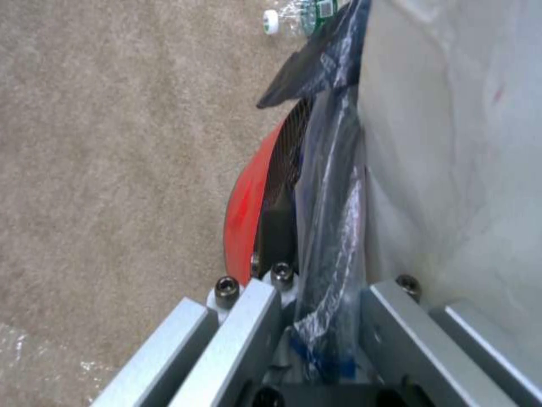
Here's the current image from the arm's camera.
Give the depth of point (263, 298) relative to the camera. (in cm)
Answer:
8.6
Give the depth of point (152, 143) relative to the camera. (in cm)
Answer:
43.8
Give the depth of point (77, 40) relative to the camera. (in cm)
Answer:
45.8
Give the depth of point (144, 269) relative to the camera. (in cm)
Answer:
38.3
